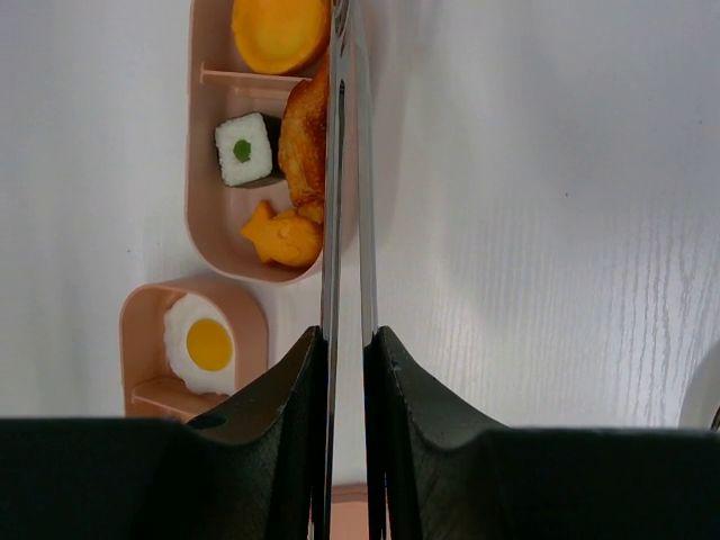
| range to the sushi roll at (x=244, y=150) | 11 inches. |
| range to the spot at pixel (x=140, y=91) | 13 inches. |
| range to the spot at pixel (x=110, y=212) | 14 inches. |
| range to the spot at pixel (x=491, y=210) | 10 inches. |
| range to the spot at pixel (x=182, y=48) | 12 inches. |
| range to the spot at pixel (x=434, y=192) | 10 inches. |
